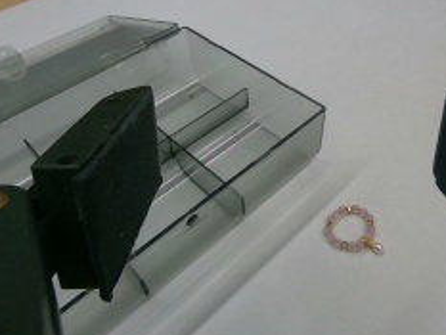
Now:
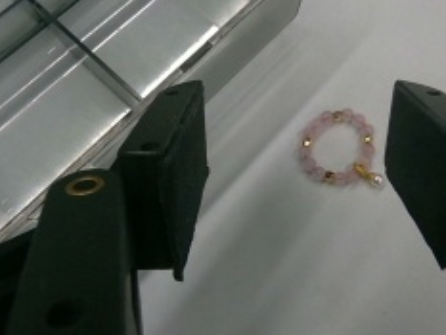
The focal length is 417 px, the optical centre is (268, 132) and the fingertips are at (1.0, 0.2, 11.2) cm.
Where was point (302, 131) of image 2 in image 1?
[326, 219]
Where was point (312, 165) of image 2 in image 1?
[334, 238]
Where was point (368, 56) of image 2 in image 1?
[369, 175]
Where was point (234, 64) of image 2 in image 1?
[278, 181]
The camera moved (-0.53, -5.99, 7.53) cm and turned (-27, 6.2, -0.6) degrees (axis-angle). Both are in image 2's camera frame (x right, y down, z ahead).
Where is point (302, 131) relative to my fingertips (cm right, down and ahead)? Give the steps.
In image 1: (326, 219)
Lens distortion: small
Without the rotation = (326, 219) rotated by (27, -6.2, 0.6) degrees = (280, 19)
Disparity in y = 19 − 131 = -112 px
Pixels from centre = 19 − 132 = -113 px
Depth = (focal length × move down − pixels from centre × move ahead) / disparity = (417 × (-5.99) − (-113) × 7.53) / (-112) = (-2497.83 − (-850.89)) / (-112) = -1646.94 / (-112) = 14.7 cm
Right of the camera = (x − centre x) × depth / focal length = (302 − 268) × 14.7 / 417 = 1.2 cm
Down from the camera = (y − centre y) × depth / focal length = (131 − 132) × 14.7 / 417 = 0.0 cm
From the fingertips = (right, down, depth) − fingertips = (1.2, 0.0, 14.7) − (1.0, 0.2, 11.2) = (0.2, -0.2, 3.5) cm
Between the fingers? no
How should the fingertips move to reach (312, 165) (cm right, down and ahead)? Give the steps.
In image 1: (334, 238)
Lens distortion: small
Without the rotation = (334, 238) rotated by (27, -6.2, 0.6) degrees = (287, 38)
Disparity in y = 38 − 165 = -127 px
Pixels from centre = 38 − 132 = -94 px
Depth = (focal length × move down − pixels from centre × move ahead) / disparity = (417 × (-5.99) − (-94) × 7.53) / (-127) = (-2497.83 − (-707.82)) / (-127) = -1790.01 / (-127) = 14.1 cm
Right of the camera = (x − centre x) × depth / focal length = (312 − 268) × 14.1 / 417 = 1.5 cm
Down from the camera = (y − centre y) × depth / focal length = (165 − 132) × 14.1 / 417 = 1.1 cm
From the fingertips = (right, down, depth) − fingertips = (1.5, 1.1, 14.1) − (1.0, 0.2, 11.2) = (0.5, 0.9, 2.9) cm
Between the fingers? no
